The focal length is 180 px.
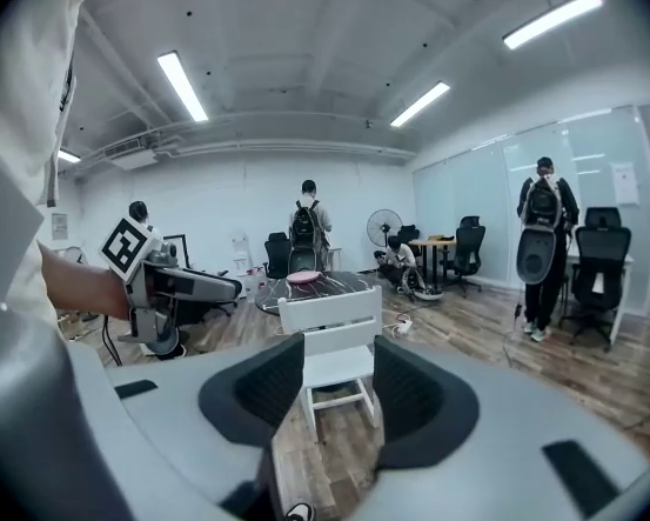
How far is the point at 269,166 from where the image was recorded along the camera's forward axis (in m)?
3.181

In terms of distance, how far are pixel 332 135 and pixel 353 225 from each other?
79.07 inches

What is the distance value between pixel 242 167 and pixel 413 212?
386.9cm

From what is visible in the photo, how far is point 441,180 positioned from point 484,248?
1566mm

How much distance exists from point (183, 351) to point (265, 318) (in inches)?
41.62

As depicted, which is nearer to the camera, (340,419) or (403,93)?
(340,419)

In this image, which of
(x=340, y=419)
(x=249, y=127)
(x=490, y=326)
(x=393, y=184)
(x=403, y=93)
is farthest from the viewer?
(x=393, y=184)

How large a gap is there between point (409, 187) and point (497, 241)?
7.789ft

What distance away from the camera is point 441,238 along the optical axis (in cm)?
291.7

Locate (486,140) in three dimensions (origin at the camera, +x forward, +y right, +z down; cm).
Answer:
(184.2, 254.4, -190.1)

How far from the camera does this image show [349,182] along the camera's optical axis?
3566 mm

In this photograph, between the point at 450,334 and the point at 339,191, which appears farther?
the point at 339,191

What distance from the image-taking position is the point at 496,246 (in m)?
2.114

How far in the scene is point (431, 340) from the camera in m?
1.406

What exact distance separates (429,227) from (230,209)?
406.8 cm

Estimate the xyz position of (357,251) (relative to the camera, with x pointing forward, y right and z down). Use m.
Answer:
(3.773, 0.708, -0.201)

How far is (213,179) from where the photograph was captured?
9.650ft

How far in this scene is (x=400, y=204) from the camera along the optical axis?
3812mm

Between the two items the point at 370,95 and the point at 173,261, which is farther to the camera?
the point at 370,95

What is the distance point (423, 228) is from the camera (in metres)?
3.631

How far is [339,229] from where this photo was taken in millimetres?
3631

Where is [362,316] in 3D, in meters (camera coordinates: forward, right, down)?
(0.626, 0.136, 0.207)

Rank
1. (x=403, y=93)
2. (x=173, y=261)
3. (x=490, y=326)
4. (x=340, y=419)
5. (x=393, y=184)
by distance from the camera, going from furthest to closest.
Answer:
1. (x=393, y=184)
2. (x=403, y=93)
3. (x=490, y=326)
4. (x=340, y=419)
5. (x=173, y=261)
